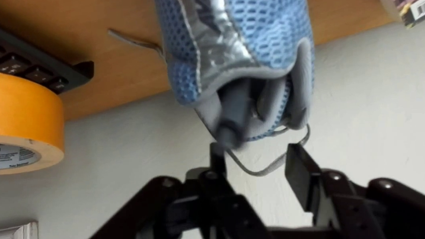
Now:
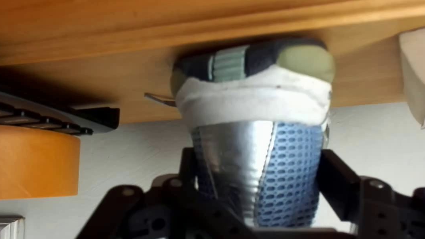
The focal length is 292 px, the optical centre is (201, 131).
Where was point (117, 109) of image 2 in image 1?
[91, 62]
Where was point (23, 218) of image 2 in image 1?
[36, 221]
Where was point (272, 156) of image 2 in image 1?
out of view
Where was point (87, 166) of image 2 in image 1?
[90, 159]
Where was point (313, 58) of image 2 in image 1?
out of view
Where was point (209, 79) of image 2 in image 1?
out of view
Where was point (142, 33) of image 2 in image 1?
out of view
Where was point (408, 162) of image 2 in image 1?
[416, 91]
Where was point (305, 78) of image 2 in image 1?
out of view
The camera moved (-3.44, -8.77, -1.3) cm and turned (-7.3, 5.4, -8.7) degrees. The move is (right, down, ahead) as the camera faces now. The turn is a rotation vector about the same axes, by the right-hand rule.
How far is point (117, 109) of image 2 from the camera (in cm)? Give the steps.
In image 1: (91, 62)
Lens distortion: small
Corrected for the turn = (91, 62) rotated by (7.3, -5.4, 8.7) degrees = (69, -2)
Shift in y = -2 - 109 = -111 px
Pixels from centre = -2 - 131 = -133 px
Depth = (focal length · move down - pixels from centre · move ahead) / shift = (292 · (-8.77) - (-133) · (-1.3)) / (-111) = (-2560.84 - 172.9) / (-111) = -2733.74 / (-111) = 24.6 cm
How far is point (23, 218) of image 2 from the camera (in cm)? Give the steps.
In image 1: (36, 221)
Lens distortion: small
Corrected for the turn = (36, 221) rotated by (7.3, -5.4, 8.7) degrees = (-7, 157)
Shift in y = 157 - 218 = -61 px
Pixels from centre = 157 - 131 = 26 px
Depth = (focal length · move down - pixels from centre · move ahead) / shift = (292 · (-8.77) - 26 · (-1.3)) / (-61) = (-2560.84 - (-33.8)) / (-61) = -2527.04 / (-61) = 41.4 cm
